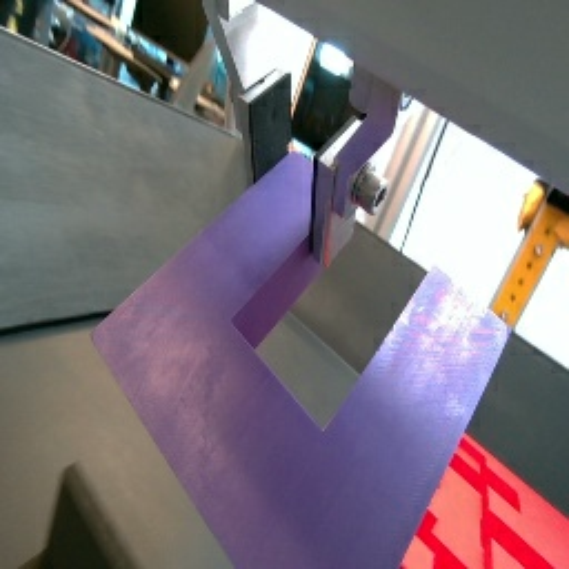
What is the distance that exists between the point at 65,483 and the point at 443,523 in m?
0.267

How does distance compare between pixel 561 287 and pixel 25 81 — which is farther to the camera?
pixel 561 287

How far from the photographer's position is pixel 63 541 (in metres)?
0.162

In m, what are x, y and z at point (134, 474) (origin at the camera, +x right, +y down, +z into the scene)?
(-0.099, 0.098, 0.236)

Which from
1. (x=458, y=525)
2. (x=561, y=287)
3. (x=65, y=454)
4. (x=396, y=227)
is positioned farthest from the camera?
(x=561, y=287)

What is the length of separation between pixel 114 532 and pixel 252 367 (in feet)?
0.270

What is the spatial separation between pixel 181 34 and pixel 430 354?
298.1cm

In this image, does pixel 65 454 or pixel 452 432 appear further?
pixel 65 454

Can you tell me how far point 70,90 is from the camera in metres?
0.355

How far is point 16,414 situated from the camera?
0.746 ft

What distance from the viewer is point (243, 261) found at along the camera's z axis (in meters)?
0.180

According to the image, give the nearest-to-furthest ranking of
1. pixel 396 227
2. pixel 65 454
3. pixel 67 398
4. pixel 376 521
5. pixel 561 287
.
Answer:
pixel 376 521
pixel 65 454
pixel 67 398
pixel 396 227
pixel 561 287

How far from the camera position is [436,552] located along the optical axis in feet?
0.849

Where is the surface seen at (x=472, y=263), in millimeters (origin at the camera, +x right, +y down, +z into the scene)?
(349, -28, 620)

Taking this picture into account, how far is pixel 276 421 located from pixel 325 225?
0.077 metres

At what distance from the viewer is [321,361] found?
19.53 inches

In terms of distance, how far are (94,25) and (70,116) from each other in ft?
10.621

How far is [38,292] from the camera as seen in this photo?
0.949 ft

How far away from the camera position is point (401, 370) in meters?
0.154

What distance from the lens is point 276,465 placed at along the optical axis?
135 millimetres

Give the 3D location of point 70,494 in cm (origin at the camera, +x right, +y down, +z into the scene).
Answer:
(-9.6, 7.3, 15.8)

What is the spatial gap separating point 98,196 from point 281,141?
0.239 meters
